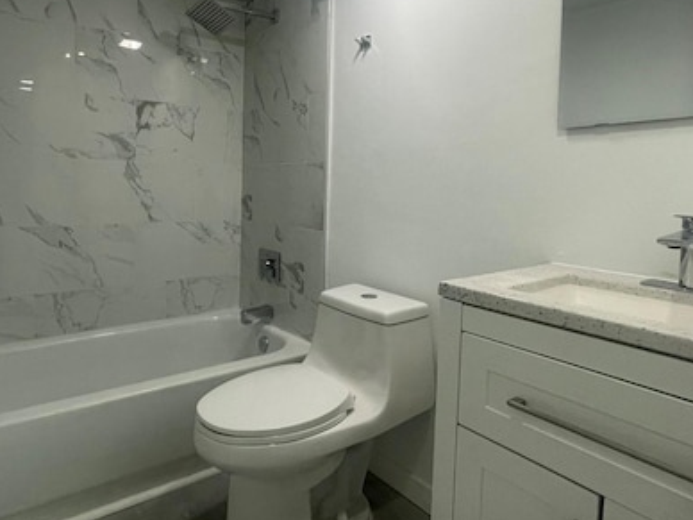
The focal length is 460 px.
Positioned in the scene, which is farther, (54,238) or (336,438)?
(54,238)

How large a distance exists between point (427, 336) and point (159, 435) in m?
1.02

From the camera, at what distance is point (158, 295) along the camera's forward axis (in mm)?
2372

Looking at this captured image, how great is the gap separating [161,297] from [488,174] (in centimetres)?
175

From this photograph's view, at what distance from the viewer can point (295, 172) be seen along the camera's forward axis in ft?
7.27

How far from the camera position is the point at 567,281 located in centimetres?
128

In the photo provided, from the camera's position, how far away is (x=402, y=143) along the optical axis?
1735 millimetres

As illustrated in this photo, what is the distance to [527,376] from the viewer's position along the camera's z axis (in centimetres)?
97

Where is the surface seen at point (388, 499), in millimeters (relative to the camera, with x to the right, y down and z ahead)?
(133, 878, 1902)

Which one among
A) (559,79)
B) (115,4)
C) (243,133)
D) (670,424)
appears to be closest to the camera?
(670,424)

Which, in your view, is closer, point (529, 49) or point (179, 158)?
point (529, 49)

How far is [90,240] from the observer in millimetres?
2095

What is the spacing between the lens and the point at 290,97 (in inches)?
86.3

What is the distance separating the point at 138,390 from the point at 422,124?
4.53ft

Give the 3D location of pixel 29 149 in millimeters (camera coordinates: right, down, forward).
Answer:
(-1433, -498, 1844)

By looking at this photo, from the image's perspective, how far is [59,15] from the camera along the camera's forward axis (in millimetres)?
1822

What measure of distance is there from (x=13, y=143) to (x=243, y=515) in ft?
5.74

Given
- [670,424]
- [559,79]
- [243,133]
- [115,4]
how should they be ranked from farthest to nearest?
[243,133] > [115,4] > [559,79] > [670,424]

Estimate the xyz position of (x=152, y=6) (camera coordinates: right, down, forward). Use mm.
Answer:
(-989, -1295, 2084)

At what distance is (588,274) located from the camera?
130 centimetres

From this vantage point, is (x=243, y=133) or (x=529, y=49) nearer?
(x=529, y=49)

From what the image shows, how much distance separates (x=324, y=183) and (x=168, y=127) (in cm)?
92

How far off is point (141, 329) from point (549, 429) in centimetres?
192
